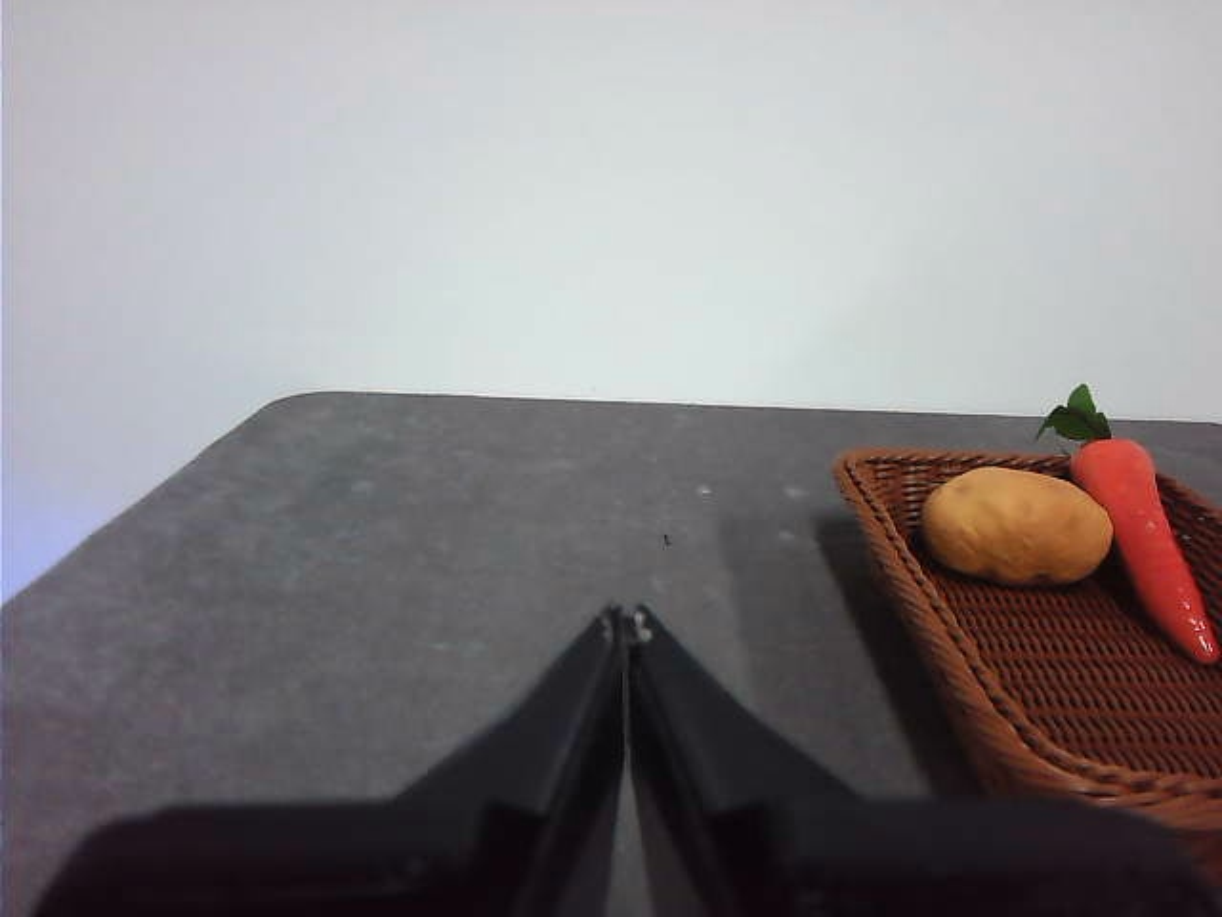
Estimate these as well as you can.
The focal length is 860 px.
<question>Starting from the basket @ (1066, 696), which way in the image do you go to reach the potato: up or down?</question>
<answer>up</answer>
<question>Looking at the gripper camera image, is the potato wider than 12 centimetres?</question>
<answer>no</answer>
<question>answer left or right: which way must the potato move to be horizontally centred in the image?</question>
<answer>left</answer>
